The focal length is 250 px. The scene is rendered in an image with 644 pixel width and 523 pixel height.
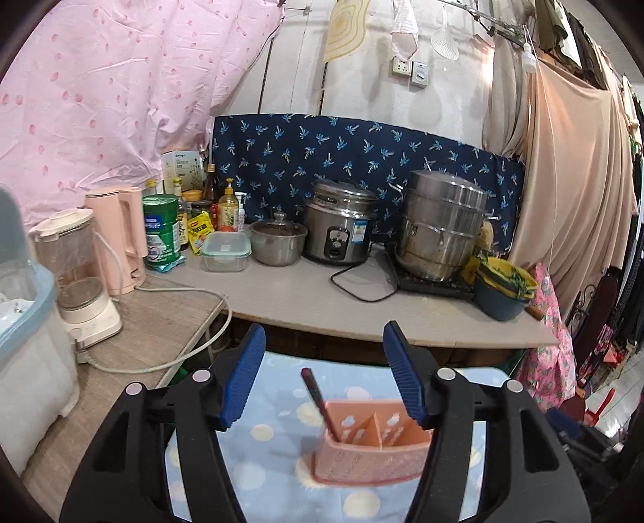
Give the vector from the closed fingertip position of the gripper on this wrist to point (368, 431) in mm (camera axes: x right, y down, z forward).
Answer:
(56, 174, 118)

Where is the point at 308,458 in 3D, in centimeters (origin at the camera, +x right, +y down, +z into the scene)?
(-2.1, 28.8, 27.7)

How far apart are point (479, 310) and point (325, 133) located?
2.839 ft

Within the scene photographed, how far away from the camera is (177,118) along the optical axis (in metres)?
0.676

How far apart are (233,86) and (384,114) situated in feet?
2.271

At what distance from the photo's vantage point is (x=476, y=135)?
3.049 feet

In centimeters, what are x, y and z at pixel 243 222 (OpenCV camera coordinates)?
(-33.1, -16.2, 99.1)

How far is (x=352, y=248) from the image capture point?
2.609 feet

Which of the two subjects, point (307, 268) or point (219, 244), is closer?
point (219, 244)

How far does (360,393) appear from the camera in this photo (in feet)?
1.342

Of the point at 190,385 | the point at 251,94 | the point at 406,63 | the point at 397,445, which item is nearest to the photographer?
the point at 190,385

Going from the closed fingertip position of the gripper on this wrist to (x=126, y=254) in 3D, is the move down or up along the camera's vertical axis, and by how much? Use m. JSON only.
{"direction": "up", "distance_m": 0.049}

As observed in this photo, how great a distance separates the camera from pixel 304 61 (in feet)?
2.838

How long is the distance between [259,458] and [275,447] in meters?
0.031

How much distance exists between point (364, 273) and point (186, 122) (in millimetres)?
875

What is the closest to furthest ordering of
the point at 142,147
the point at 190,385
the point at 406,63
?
the point at 190,385 → the point at 142,147 → the point at 406,63

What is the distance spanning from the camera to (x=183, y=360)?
1.076 feet

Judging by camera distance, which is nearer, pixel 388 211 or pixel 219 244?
pixel 219 244

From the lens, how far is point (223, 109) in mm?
958

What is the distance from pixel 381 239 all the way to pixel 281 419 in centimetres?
87.6

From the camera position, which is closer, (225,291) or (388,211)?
(225,291)

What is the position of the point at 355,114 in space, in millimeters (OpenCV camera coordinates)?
(145, -652, 955)

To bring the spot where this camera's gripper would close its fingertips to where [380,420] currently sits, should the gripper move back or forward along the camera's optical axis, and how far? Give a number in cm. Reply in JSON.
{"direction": "forward", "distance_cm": 12.3}

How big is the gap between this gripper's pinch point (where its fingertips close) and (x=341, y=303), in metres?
0.508

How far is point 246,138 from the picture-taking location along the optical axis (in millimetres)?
938

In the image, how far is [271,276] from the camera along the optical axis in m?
0.703

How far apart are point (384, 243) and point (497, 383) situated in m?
0.774
